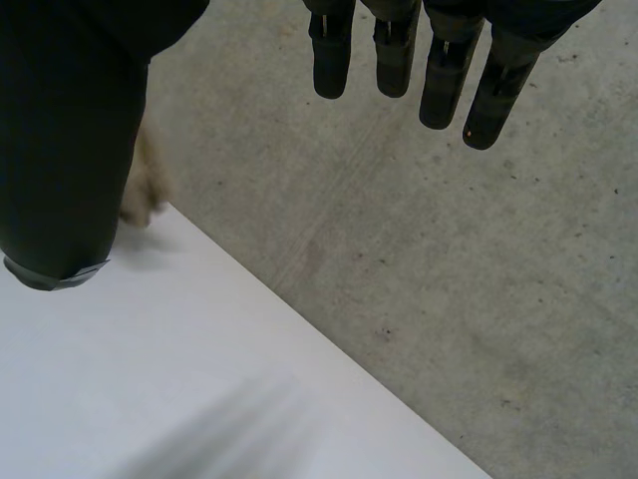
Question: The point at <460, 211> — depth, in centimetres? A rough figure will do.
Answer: 62

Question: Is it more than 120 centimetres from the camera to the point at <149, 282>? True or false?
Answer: False

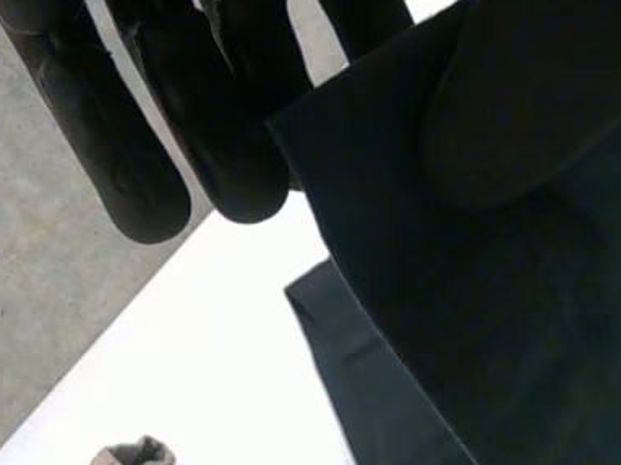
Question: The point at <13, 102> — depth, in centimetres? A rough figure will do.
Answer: 68

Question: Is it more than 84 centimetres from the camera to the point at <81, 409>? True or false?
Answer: False

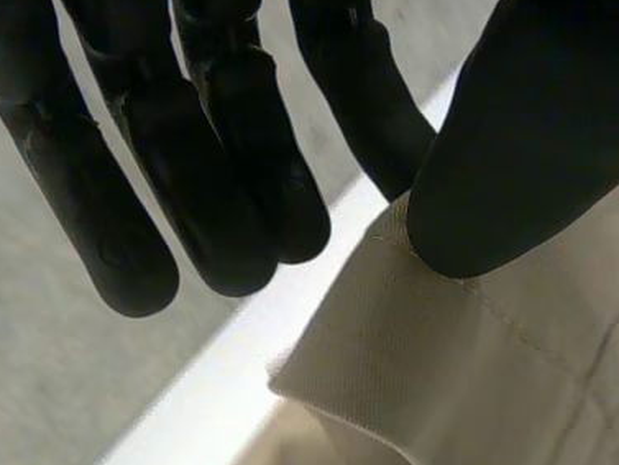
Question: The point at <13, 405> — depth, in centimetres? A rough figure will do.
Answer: 63

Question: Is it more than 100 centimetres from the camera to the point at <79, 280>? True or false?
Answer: False

